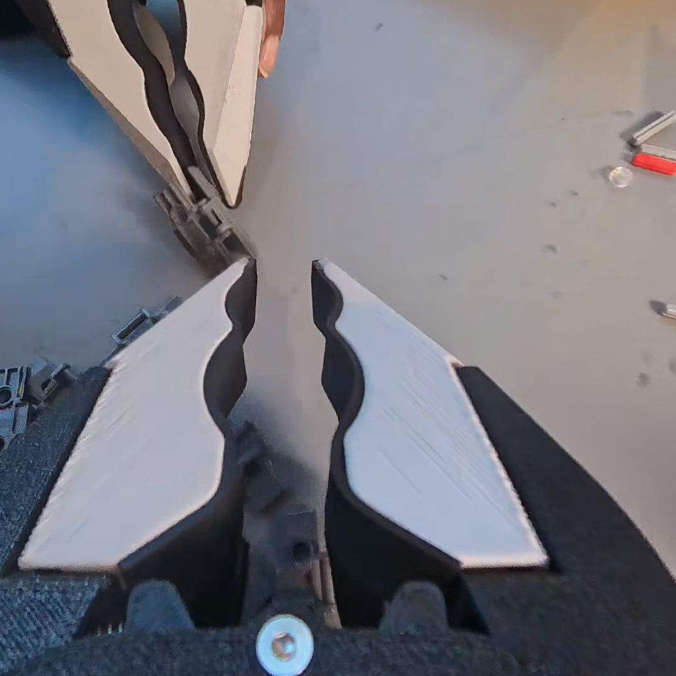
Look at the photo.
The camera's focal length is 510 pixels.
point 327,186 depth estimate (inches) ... 7.9
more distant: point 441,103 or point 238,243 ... point 441,103
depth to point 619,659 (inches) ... 2.3
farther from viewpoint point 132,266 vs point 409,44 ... point 409,44
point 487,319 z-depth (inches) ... 7.3
